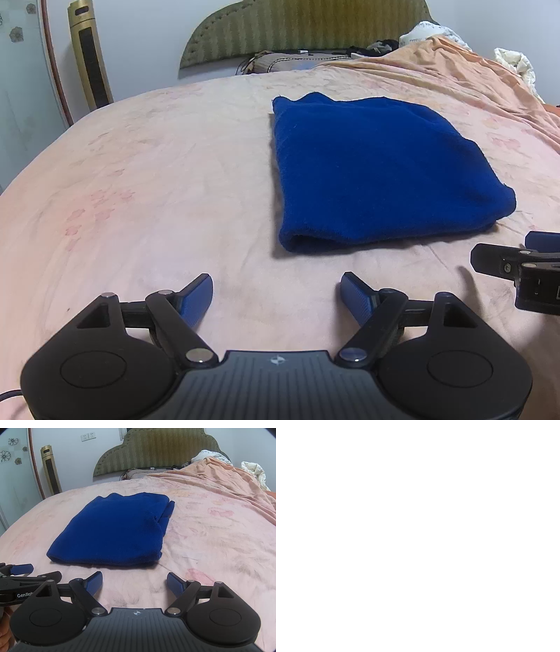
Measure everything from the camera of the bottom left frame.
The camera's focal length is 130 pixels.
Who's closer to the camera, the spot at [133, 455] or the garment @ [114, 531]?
the garment @ [114, 531]

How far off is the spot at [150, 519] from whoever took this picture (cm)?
roughly 21.1 centimeters

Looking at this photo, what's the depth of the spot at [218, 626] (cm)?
roughly 4.0 centimeters

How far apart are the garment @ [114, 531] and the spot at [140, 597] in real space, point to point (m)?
roughly 0.121 meters

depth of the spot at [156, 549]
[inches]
roughly 6.7 inches

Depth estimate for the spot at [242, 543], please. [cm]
roughly 19.1 centimeters

